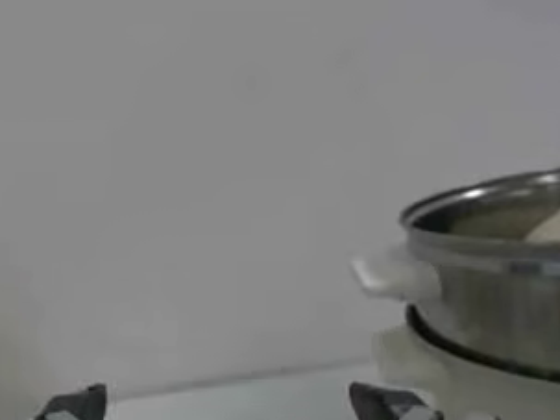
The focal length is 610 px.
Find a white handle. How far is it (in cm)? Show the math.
Pixel: (396, 274)
Edges: (363, 289), (434, 266)
Span in the image = √((434 - 363)² + (289 - 266)²) = 75 px
Actual span ≈ 4.4 cm
Depth = focal length × actual span / span in the image = 610 × 4.4 / 75 = 35.8 cm
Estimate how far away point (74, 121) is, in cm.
71.5
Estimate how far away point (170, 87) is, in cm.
70.3
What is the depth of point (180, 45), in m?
0.695
